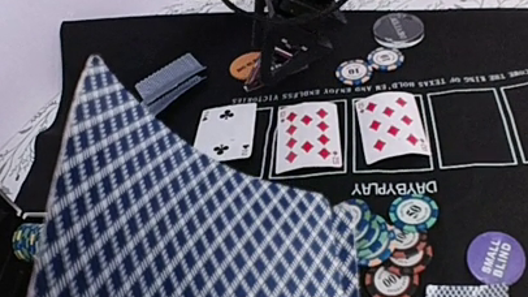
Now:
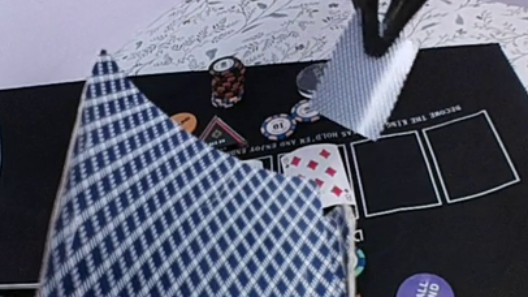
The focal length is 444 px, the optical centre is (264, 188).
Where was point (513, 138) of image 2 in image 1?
out of view
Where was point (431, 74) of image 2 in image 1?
[510, 34]
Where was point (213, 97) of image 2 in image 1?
hidden
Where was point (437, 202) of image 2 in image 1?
[513, 161]
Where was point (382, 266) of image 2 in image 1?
[455, 220]
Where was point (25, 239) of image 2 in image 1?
hidden
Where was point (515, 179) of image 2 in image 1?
out of view
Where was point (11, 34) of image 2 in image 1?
out of view
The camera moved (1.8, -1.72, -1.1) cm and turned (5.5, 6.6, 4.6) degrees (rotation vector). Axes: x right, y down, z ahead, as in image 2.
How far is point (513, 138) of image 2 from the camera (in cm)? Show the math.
In image 1: out of view, so can't triangulate
Depth ≈ 38.5 cm
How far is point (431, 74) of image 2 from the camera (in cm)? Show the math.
In image 1: (510, 34)
Lens distortion: too large to triangulate
Depth ≈ 47.8 cm
